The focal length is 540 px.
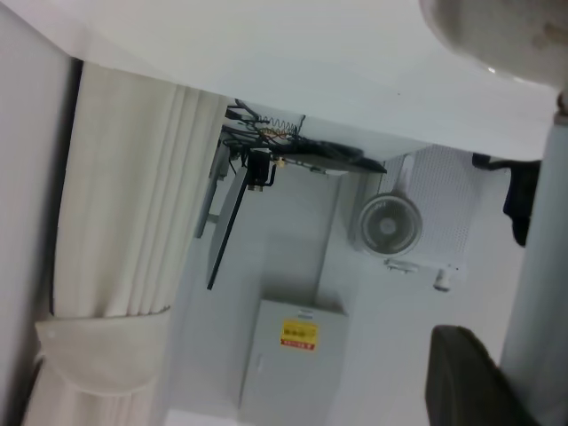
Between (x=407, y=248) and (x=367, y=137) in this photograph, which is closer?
(x=367, y=137)

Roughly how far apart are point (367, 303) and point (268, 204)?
652 mm

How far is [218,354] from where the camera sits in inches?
99.69

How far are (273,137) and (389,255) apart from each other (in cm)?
90.1

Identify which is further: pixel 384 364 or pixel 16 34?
pixel 384 364

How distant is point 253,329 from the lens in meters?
2.533

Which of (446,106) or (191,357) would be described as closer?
(446,106)

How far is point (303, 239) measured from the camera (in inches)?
99.14

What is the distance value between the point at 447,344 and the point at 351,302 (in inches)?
96.37

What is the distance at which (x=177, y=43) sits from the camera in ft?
1.594

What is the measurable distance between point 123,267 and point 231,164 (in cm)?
122.5

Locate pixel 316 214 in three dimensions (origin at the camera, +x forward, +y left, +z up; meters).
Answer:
(2.511, -0.172, 0.016)

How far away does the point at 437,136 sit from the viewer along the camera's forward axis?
638mm

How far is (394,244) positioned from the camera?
2.154m

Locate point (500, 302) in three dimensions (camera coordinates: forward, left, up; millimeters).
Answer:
(2510, -1021, -390)

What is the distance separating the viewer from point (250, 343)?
8.336ft

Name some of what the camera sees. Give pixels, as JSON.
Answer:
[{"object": "pale spoon handle", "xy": [536, 283]}]

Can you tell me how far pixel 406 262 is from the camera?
8.054 feet
